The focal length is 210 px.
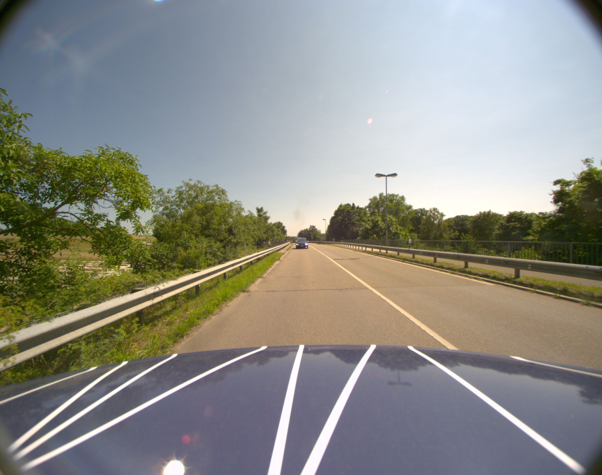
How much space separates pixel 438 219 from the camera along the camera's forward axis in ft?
225

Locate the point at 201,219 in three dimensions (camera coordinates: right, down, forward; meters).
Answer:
(-7.40, -1.50, 15.54)

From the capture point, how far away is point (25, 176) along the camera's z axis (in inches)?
200

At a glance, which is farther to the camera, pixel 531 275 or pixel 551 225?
pixel 551 225

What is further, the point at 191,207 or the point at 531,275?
the point at 191,207

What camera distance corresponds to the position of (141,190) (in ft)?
16.9

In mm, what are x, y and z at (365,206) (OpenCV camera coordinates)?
(22212, -11766, 73682)

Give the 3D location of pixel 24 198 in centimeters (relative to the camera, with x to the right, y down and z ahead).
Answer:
(-695, -104, 530)

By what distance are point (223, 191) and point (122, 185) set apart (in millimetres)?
15108

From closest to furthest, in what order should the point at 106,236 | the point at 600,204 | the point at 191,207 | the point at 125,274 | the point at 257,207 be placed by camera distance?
the point at 106,236, the point at 600,204, the point at 191,207, the point at 125,274, the point at 257,207

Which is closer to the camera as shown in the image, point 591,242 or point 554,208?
point 591,242

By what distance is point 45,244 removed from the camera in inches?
223

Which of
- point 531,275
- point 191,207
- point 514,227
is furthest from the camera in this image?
point 514,227

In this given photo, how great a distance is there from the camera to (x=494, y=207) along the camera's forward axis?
6413 centimetres

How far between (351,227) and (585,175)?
4719 centimetres

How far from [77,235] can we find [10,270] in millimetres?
1674

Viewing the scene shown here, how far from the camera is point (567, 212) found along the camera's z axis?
971cm

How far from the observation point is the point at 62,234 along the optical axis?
191 inches

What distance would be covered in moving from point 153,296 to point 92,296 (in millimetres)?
746

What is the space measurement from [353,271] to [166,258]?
10.4 metres

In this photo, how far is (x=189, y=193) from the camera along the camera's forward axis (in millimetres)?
16290

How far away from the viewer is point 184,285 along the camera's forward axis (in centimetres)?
439

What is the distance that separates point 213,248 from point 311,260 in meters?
5.79
